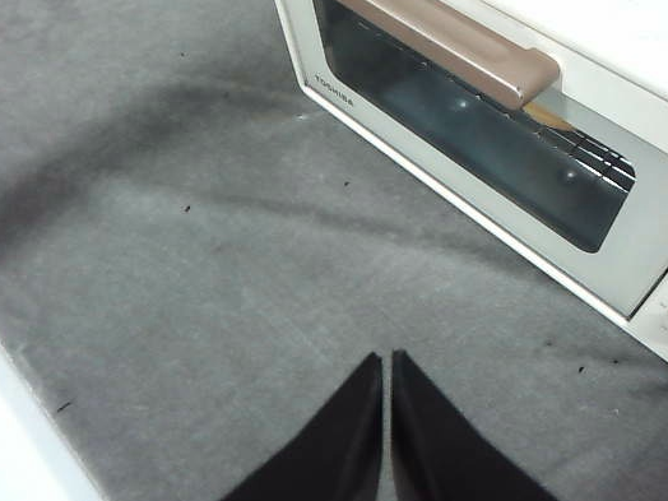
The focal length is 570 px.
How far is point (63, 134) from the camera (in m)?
0.50
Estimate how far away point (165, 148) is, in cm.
48.3
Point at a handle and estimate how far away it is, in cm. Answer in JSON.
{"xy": [510, 74], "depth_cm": 23.8}
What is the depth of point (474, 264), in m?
0.41
